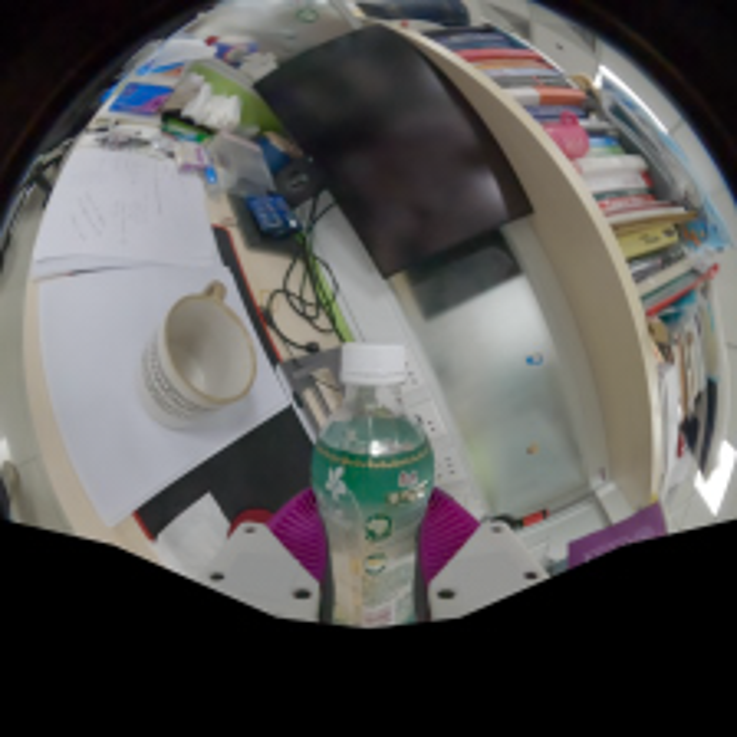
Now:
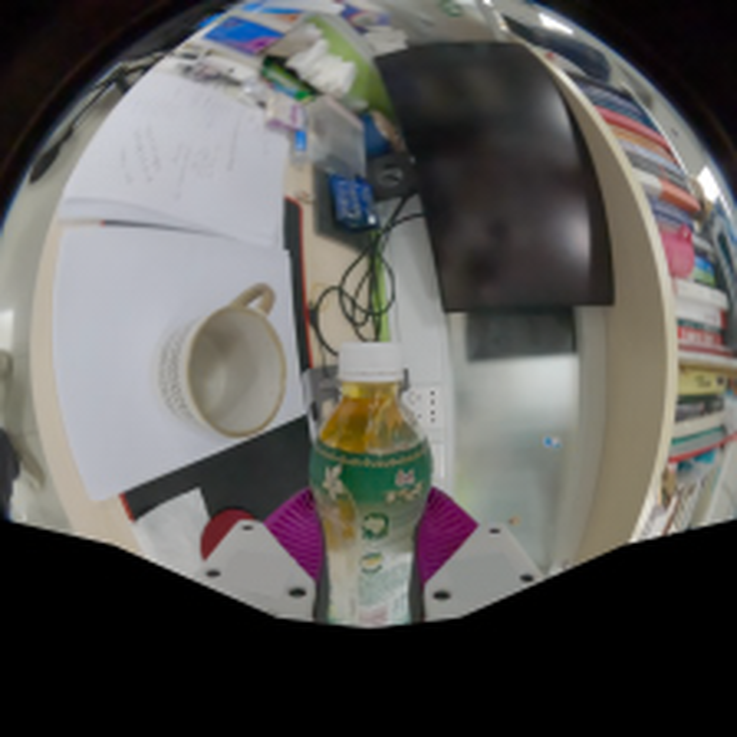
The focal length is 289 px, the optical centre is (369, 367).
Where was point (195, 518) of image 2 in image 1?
[215, 525]
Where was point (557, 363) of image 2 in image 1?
[509, 286]
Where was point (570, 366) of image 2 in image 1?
[522, 284]
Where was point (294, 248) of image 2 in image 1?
[233, 265]
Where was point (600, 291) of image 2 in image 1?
[517, 208]
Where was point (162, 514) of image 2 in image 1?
[180, 527]
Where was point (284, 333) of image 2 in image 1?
[246, 336]
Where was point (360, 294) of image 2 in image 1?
[304, 291]
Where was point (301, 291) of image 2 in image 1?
[250, 299]
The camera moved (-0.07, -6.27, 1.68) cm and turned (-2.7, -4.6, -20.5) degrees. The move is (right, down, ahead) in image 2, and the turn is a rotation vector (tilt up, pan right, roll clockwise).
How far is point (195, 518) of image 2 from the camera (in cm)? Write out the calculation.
Same point in image 1: (215, 525)
Lens distortion: too large to triangulate
Depth by eye ~ 20.1 cm
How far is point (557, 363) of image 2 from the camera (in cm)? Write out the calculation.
Same point in image 1: (509, 286)
Lens distortion: too large to triangulate
Depth by eye ~ 46.3 cm
